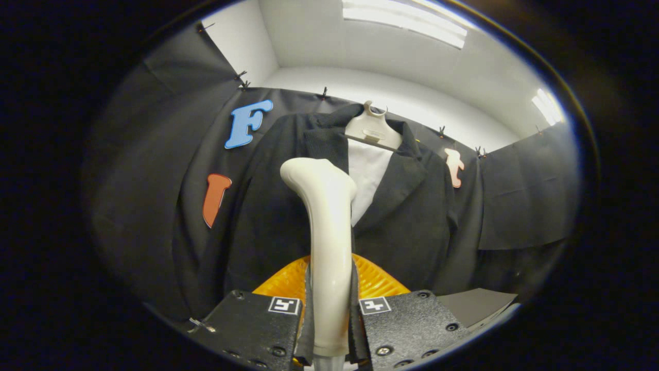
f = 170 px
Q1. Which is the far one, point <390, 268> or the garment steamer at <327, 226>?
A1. That would be point <390, 268>.

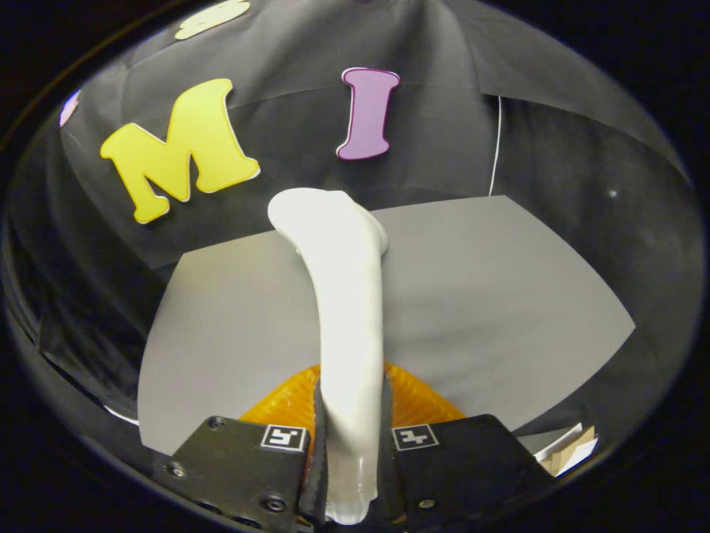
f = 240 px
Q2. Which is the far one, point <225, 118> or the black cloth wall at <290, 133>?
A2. That would be the black cloth wall at <290, 133>.

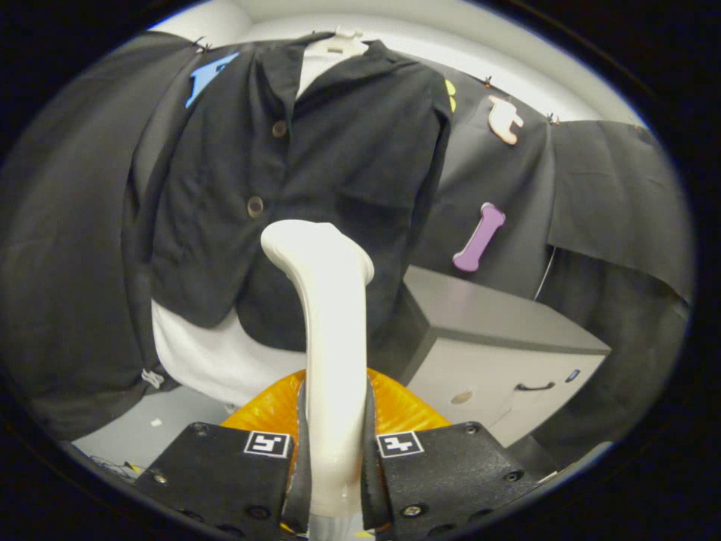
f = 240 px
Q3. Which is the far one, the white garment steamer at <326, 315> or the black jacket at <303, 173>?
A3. That would be the black jacket.

